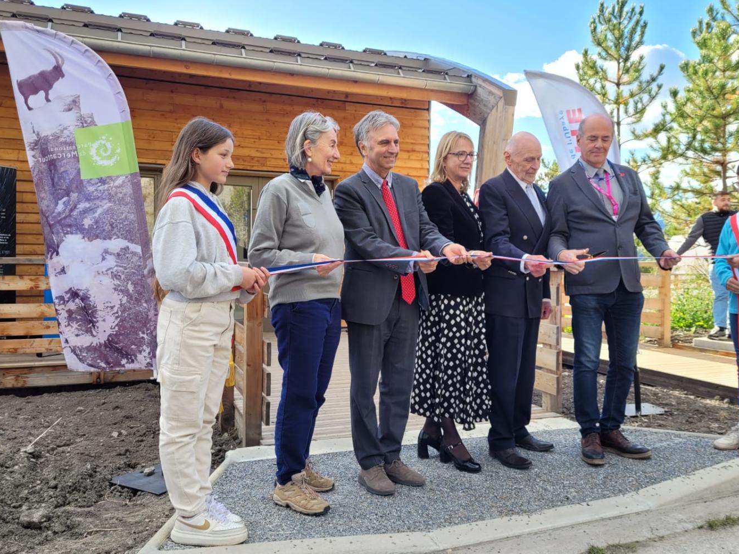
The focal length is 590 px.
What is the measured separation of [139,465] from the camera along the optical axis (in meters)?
3.93

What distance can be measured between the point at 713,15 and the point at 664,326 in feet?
34.9

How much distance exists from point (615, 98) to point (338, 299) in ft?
58.8

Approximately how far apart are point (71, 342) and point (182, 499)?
3112 mm

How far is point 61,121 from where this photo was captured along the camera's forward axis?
4.68 meters

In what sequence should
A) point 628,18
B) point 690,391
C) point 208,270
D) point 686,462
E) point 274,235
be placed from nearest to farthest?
point 208,270, point 274,235, point 686,462, point 690,391, point 628,18

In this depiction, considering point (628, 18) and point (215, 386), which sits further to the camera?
point (628, 18)

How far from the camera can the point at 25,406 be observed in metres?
5.29

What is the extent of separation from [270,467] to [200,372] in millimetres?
1151

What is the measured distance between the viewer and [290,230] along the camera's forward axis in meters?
2.67

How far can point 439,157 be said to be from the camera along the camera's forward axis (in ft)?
10.6

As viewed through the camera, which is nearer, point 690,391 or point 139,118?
point 690,391

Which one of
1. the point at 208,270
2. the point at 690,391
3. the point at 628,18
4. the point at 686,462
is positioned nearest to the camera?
the point at 208,270

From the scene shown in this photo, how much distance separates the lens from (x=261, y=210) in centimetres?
264

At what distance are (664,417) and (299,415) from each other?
3588 millimetres

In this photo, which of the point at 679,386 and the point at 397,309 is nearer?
the point at 397,309

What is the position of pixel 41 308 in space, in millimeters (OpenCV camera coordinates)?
(-3193, 305, 5868)

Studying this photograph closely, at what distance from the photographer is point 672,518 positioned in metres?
2.61

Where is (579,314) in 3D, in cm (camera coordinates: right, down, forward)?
(117, 21, 328)

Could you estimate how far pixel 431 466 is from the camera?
10.4 feet

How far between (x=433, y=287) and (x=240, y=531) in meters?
1.53

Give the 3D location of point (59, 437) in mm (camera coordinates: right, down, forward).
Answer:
(-2283, 1185, 4431)

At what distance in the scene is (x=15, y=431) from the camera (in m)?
4.55
